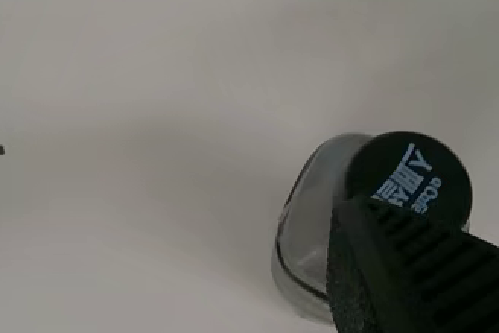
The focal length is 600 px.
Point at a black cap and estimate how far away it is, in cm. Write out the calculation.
Position in the image: (410, 171)
Edges: (355, 157), (471, 189)
Apparent size = √((471 - 355)² + (189 - 157)²) = 120 px
True size ≈ 3.4 cm
Distance = focal length · true size / apparent size = 600 · 3.4 / 120 = 17.0 cm
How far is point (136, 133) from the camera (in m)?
0.367
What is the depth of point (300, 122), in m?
0.362
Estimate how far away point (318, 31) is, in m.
0.380
